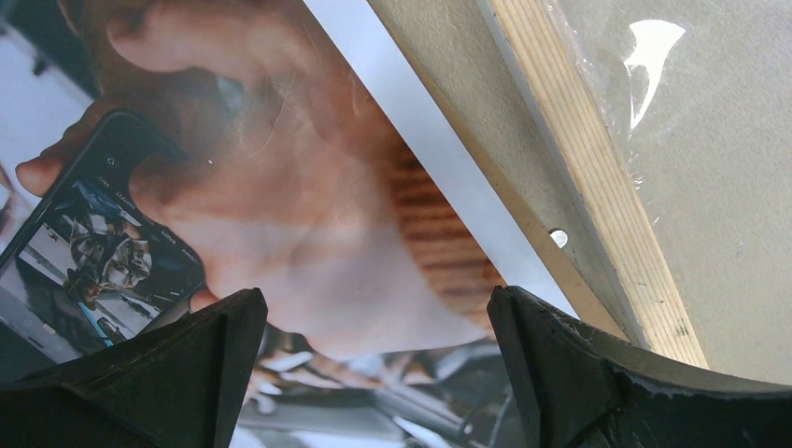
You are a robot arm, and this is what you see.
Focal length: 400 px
The phone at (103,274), relative to the gripper: left side or right side?
Answer:
With respect to the fingers, the phone is located on the left.
How much approach distance remains between the fingertips and the phone?
Answer:
Moving straight along its axis, the tool tip reaches the level of the phone after 0.020 meters.
